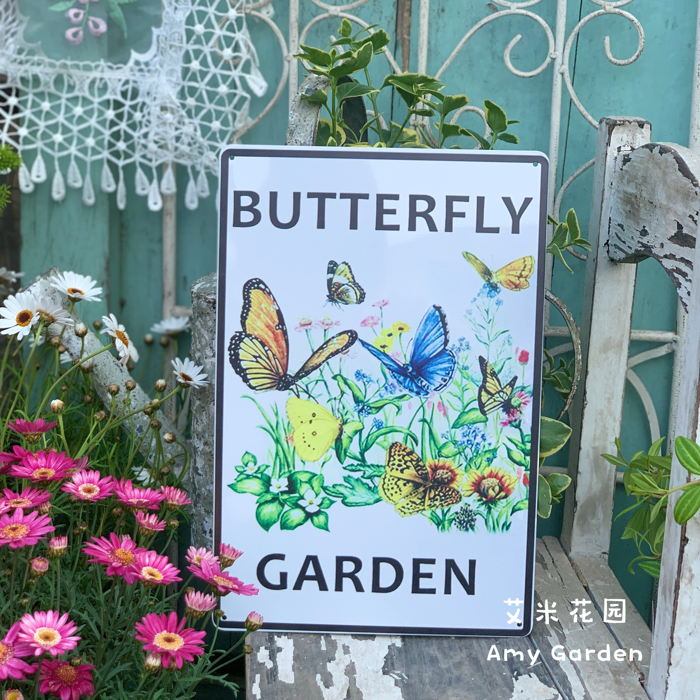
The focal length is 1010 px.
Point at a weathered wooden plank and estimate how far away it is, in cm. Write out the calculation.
Location: (600, 355)
Opposite edges: (586, 554), (621, 117)
Size in the image = √((621 − 586)² + (554 − 117)²) = 438 px
Real size ≈ 32.5 cm
Depth = focal length × real size ÷ size in the image = 1010 × 32.5 ÷ 438 = 74.9 cm
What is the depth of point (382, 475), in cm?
62.7
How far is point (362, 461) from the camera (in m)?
0.627
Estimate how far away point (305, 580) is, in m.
0.628
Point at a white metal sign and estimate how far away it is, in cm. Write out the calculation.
Location: (380, 387)
Opposite edges: (376, 149), (383, 632)
Size in the image = √((383 − 376)² + (632 − 149)²) = 483 px
Real size ≈ 29.9 cm
Depth = focal length × real size ÷ size in the image = 1010 × 29.9 ÷ 483 = 62.5 cm
